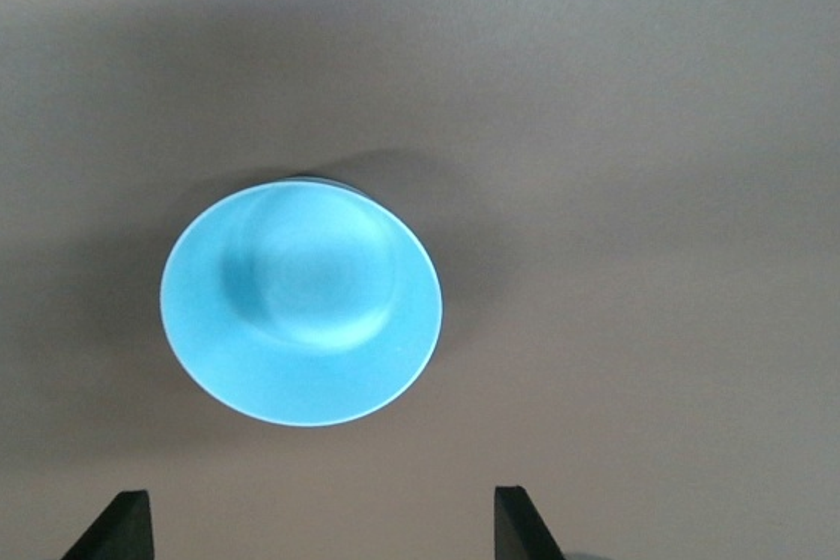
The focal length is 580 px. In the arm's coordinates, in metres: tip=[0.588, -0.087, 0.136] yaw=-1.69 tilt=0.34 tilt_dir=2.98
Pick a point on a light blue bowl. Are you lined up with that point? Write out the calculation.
Light blue bowl: pixel (303, 295)
Where the gripper would land: (341, 279)
Gap right in the image ≈ -0.019 m
Gap up in the image ≈ -0.008 m
Image right, in the arm's axes = (cos(yaw), sin(yaw)) = (cos(-1.69), sin(-1.69)) = (-0.119, -0.993)
Image up, in the arm's axes = (-sin(yaw), cos(yaw)) = (0.993, -0.119)
Move = gap right × image right + gap up × image up = -0.019 × (-0.119, -0.993) + (-0.008) × (0.993, -0.119) = (-0.006, 0.020) m
Goal = tip + move = (0.588, -0.087) + (-0.006, 0.020) = (0.582, -0.067) m
Distance to move = √((-0.006)² + 0.020²) = 0.021 m
Lined up (within 0.02 m)? 0.021 ≥ 0.02, so no
